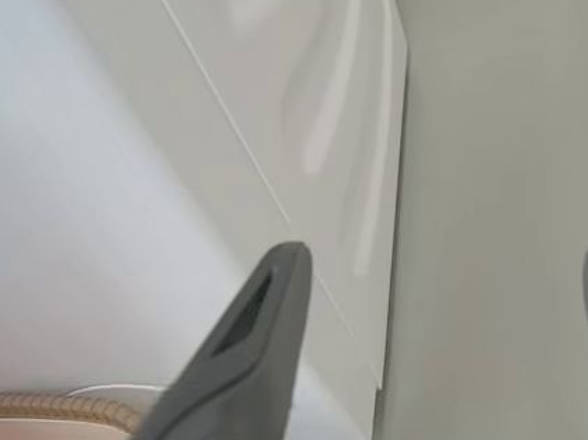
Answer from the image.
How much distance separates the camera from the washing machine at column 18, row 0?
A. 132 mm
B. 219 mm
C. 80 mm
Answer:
B. 219 mm
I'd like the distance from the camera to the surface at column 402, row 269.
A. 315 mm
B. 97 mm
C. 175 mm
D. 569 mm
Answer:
D. 569 mm
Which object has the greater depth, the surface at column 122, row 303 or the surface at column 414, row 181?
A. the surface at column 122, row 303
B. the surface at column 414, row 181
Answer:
B. the surface at column 414, row 181
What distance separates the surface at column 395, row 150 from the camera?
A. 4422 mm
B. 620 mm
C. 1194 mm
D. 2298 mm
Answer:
B. 620 mm
